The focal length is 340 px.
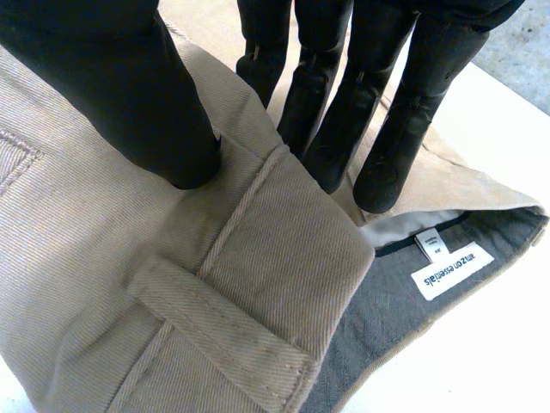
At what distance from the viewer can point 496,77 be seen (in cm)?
57.1

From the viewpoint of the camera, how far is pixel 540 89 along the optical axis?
0.539m
